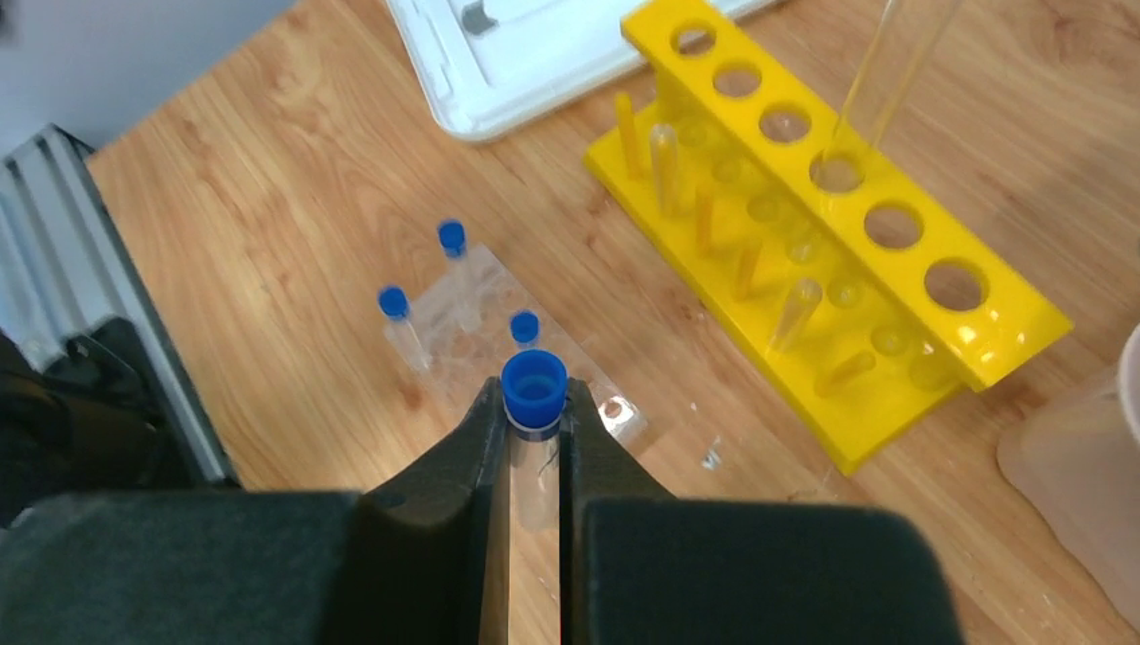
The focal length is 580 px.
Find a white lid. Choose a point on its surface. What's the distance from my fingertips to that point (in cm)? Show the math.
Where the fingertips would meet: pixel (541, 395), depth: about 14.9 cm
White lid: pixel (512, 57), depth: about 40.4 cm
Ahead = object depth - fingertip depth = 40.4 - 14.9 = 25.5 cm
Right of the fingertips: about -3.0 cm
Down from the fingertips: about -20.3 cm
Total distance = sqrt(ahead^2 + right^2 + down^2) = sqrt(25.5^2 + (-3.0)^2 + (-20.3)^2) = 32.7 cm
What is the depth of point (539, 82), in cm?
38.7
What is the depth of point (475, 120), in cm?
38.6
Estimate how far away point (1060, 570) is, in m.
0.255
